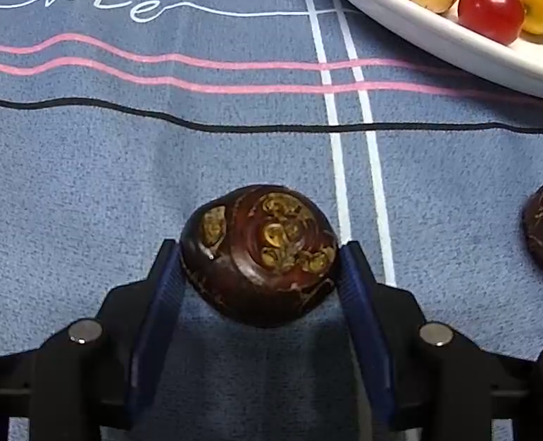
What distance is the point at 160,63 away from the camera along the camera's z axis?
0.543ft

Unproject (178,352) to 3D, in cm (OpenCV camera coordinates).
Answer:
(-2.5, 3.7, 11.4)

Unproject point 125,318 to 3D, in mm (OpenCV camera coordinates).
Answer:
(-31, 22, 88)

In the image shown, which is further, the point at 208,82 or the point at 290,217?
the point at 208,82

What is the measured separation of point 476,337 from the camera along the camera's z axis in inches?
4.79

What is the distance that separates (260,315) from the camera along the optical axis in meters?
0.11

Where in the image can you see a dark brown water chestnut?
(260, 254)

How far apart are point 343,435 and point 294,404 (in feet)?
0.05

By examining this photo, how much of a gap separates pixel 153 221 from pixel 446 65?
0.14 m

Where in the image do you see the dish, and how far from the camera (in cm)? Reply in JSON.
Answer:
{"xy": [485, 53], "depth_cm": 13.8}

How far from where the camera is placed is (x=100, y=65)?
0.16 m

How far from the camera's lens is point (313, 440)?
0.10 metres

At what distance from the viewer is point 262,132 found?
0.503ft

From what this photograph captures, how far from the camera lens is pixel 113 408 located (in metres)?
0.07

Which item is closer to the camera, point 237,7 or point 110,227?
point 110,227

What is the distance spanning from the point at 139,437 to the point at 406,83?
6.38 inches

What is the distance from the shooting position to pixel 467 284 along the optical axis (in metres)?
0.13

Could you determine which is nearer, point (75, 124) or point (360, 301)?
point (360, 301)

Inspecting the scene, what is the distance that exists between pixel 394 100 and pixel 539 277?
9.0 cm
